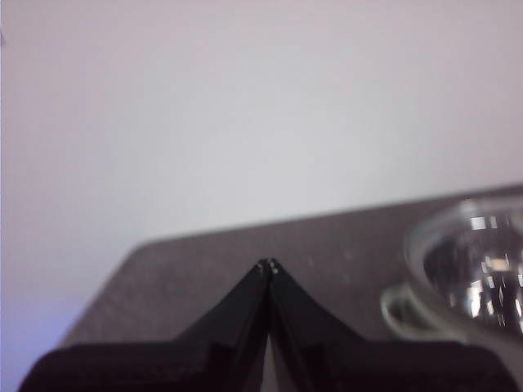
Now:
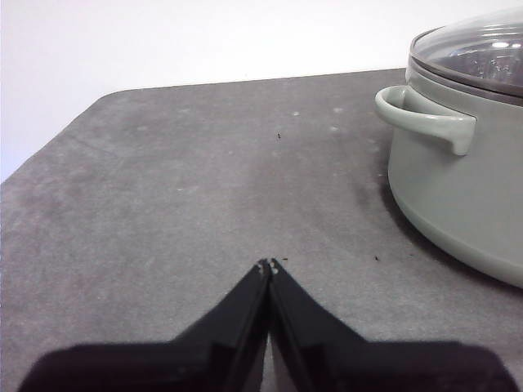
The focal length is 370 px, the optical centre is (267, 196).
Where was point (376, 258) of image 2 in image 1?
out of view
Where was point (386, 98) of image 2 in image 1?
[389, 308]
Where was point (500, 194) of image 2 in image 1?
out of view
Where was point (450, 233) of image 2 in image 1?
out of view
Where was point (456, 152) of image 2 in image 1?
hidden
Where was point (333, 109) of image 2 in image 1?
[344, 256]
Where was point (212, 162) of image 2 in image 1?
hidden
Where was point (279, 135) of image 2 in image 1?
hidden
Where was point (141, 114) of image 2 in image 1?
[170, 271]
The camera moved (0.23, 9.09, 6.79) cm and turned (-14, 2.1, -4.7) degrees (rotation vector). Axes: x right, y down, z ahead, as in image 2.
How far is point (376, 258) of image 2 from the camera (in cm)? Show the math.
Same point in image 1: out of view, so can't triangulate
Depth by eye ≈ 29.9 cm
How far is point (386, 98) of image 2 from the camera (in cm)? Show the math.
Same point in image 1: (389, 308)
Lens distortion: small
Without the rotation = (389, 308) rotated by (14, -2.1, 4.7) degrees = (364, 222)
Disparity in y = 222 - 98 = 124 px
Pixels from centre = 222 - 196 = 26 px
Depth = (focal length · move down - pixels from centre · move ahead) / disparity = (370 · 9.09 - 26 · 6.79) / 124 = (3363.3 - 176.54) / 124 = 3186.76 / 124 = 25.7 cm
